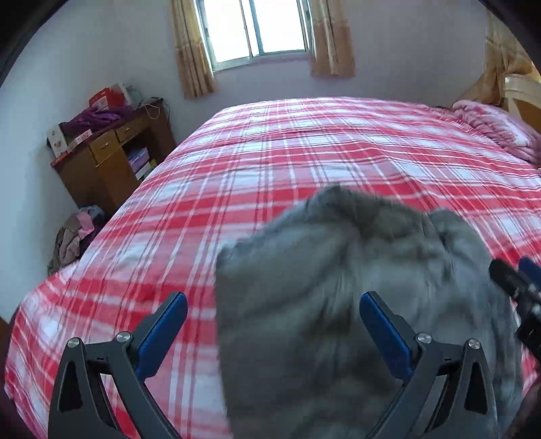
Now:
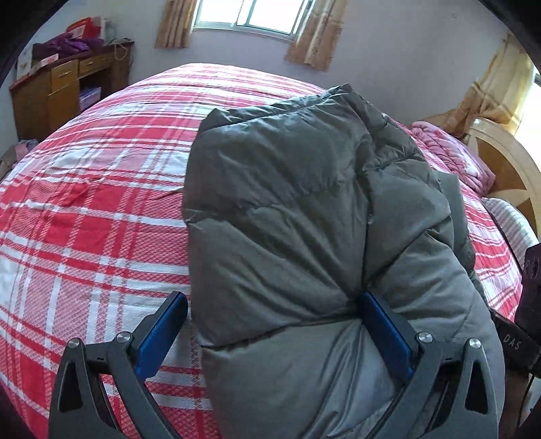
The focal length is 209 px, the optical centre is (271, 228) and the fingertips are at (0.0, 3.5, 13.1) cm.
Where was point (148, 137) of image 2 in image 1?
[196, 225]
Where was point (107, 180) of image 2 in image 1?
[167, 280]
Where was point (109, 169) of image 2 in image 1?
[167, 267]
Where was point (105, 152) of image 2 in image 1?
[161, 247]
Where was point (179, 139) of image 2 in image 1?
[222, 224]
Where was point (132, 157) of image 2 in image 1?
[185, 251]
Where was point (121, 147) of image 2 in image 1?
[174, 239]
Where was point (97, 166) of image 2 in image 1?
[157, 264]
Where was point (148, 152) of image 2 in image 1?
[197, 243]
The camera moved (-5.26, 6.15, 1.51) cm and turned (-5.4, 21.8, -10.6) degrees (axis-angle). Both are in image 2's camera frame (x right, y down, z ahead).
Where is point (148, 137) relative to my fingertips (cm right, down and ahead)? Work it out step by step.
Match in image 1: (196, 225)
Lens distortion: too large to triangulate
Depth ~ 22.6 cm
Right of the camera ~ -16.4 cm
Down from the camera ~ -12.2 cm
From the fingertips = (right, down, depth) - fingertips = (-16.4, -12.2, 22.6) - (0.0, 3.5, 13.1) = (-16.4, -15.7, 9.5) cm
Is that point where the fingertips would close? no
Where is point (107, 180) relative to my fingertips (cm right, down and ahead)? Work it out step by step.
Match in image 1: (167, 280)
Lens distortion: too large to triangulate
Depth ~ 16.3 cm
Right of the camera ~ -17.1 cm
Down from the camera ~ -5.0 cm
From the fingertips = (right, down, depth) - fingertips = (-17.1, -5.0, 16.3) - (0.0, 3.5, 13.1) = (-17.1, -8.5, 3.2) cm
Is that point where the fingertips would close? no
